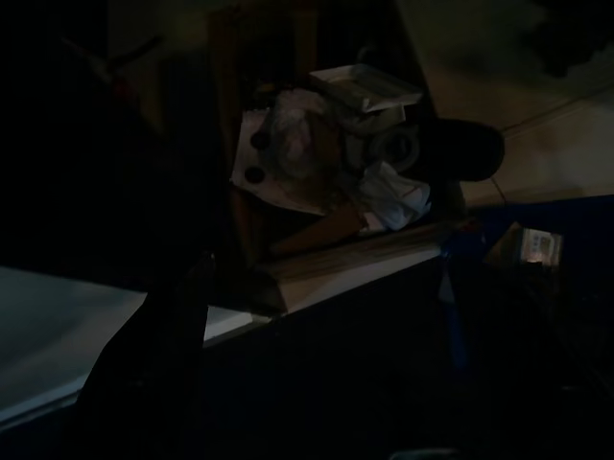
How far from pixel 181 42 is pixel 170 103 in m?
0.152

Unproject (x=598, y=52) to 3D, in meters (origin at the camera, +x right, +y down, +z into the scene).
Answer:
(0.512, -0.320, 0.685)

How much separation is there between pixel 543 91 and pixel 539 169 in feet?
0.539

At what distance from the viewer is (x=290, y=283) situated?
27.82 inches

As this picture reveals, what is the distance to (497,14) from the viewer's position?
2.561 ft

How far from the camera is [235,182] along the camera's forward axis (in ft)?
1.795

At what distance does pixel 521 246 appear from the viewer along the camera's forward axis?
1.996 ft

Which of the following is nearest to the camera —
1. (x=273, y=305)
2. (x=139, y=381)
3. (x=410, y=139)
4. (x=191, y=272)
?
(x=139, y=381)

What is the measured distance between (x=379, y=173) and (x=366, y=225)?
0.072 metres

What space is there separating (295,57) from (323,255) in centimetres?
34.9

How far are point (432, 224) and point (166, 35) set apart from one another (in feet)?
2.412

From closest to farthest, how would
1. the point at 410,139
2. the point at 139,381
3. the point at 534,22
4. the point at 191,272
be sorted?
the point at 139,381 → the point at 191,272 → the point at 410,139 → the point at 534,22

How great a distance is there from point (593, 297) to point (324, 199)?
437 millimetres

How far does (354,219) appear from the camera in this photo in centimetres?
53.0

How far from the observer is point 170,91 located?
0.824 meters

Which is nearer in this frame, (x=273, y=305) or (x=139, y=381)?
(x=139, y=381)

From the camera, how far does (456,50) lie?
775 mm

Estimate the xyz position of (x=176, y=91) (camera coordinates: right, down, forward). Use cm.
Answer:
(-28.0, -29.8, 82.2)

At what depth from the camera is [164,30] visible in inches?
34.18

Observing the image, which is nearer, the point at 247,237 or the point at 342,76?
the point at 247,237

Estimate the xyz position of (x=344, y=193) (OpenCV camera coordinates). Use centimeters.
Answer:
(4.9, -5.3, 52.8)

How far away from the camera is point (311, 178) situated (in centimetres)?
54.5

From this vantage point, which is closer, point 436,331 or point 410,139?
point 410,139
